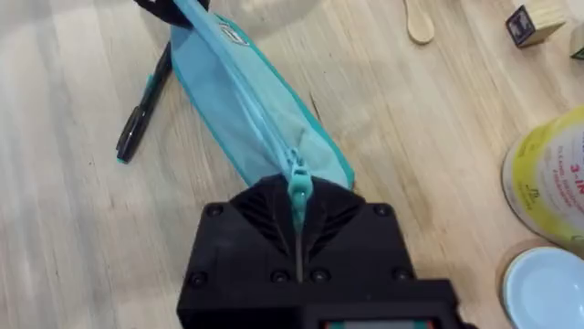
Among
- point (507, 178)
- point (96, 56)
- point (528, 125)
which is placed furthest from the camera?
point (96, 56)

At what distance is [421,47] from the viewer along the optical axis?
1.100ft

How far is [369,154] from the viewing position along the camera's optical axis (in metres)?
0.31

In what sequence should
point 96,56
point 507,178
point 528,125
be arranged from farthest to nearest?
point 96,56
point 528,125
point 507,178

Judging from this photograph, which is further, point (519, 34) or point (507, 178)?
point (519, 34)

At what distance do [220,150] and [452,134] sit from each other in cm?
22.0

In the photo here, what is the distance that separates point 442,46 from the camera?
0.34 m

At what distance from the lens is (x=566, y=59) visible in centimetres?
32.7

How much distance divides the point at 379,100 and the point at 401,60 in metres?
0.05

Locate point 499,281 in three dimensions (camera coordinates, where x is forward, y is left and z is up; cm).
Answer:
(28.5, -17.4, -10.4)

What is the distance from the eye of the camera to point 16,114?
33.5 cm

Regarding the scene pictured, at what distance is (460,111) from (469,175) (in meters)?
0.06

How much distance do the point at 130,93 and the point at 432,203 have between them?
31.1cm

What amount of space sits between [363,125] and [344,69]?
0.199 ft

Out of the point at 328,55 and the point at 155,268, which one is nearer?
the point at 155,268

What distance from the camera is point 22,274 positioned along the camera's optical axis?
0.990 ft

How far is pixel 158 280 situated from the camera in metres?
0.30

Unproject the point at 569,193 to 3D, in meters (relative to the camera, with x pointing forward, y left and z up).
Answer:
(0.225, -0.185, -0.023)

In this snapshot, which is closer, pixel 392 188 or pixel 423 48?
pixel 392 188

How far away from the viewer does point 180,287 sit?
29.4 centimetres

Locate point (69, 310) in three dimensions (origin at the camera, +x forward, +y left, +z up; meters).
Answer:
(0.293, 0.199, -0.133)

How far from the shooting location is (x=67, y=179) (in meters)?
0.32

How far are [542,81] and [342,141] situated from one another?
20.3 cm
